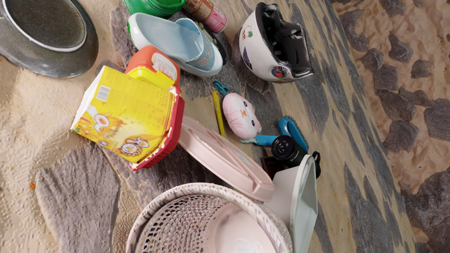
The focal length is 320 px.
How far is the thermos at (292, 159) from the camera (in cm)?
91.8
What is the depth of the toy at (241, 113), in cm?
79.8
